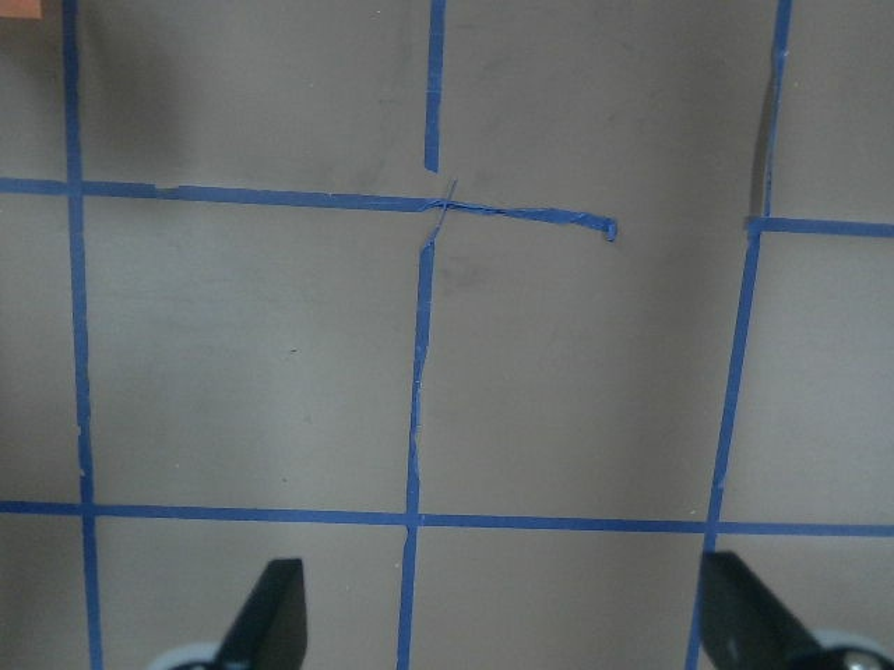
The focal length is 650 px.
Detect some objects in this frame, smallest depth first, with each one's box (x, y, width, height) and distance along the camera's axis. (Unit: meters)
1. blue tape: [63, 0, 40, 670]; 0.436 m
2. blue tape: [0, 177, 68, 18]; 0.444 m
3. blue tape: [425, 0, 21, 173]; 0.446 m
4. blue tape: [763, 0, 29, 216]; 0.448 m
5. blue tape: [82, 181, 535, 60]; 0.466 m
6. blue tape: [749, 218, 145, 19]; 0.473 m
7. blue tape: [0, 501, 82, 15]; 0.487 m
8. blue tape: [419, 514, 286, 21]; 0.503 m
9. blue tape: [718, 522, 176, 15]; 0.516 m

